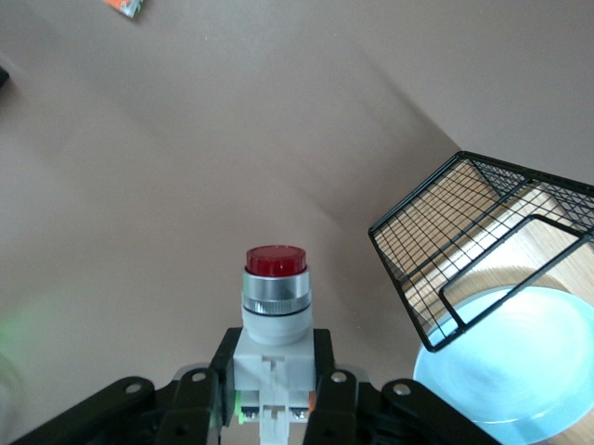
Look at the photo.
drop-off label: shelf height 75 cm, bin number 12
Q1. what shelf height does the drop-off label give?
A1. 75 cm

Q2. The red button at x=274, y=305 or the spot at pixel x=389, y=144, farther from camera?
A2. spot at pixel x=389, y=144

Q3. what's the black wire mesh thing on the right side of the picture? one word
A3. basket

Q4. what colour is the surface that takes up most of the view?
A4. a plain greyish beige

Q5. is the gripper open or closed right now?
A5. it's closed around the white part with the red top.

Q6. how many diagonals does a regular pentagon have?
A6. a regular pentagon has five diagonals.

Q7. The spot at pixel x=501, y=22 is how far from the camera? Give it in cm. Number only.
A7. 40.4

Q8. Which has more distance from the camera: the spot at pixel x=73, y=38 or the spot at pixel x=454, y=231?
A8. spot at pixel x=73, y=38

